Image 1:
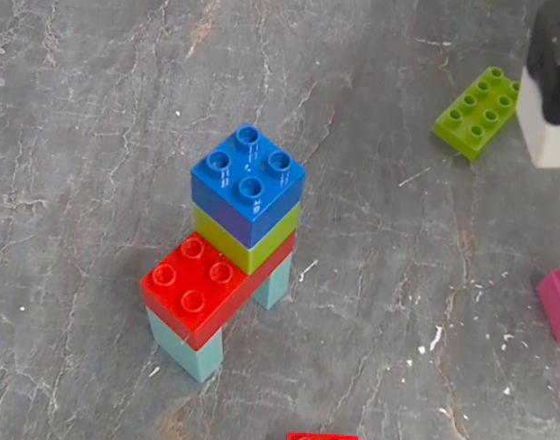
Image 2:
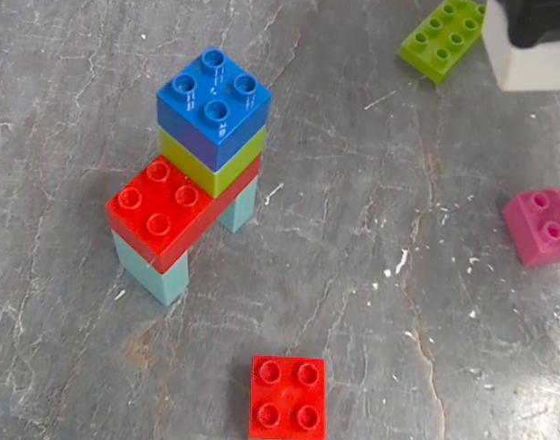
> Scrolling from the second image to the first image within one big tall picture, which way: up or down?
up
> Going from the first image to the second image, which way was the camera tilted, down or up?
down
